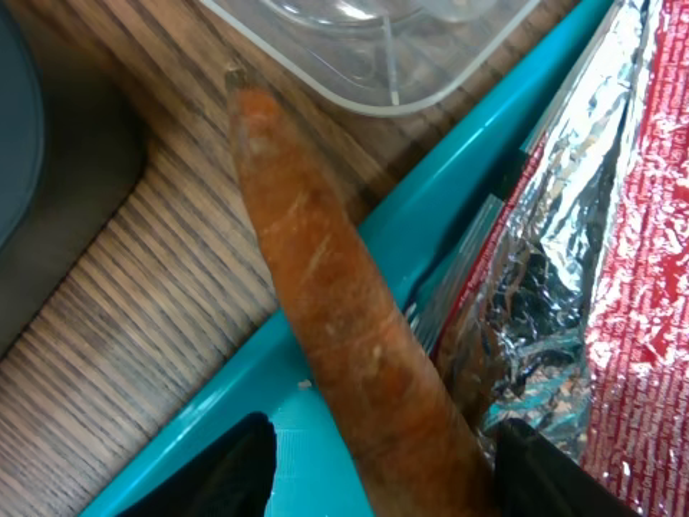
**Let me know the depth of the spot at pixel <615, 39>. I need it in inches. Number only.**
2.9

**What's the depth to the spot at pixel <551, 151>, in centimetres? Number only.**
7.8

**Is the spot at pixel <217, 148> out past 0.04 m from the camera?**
yep

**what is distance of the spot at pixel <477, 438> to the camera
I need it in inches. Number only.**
3.3

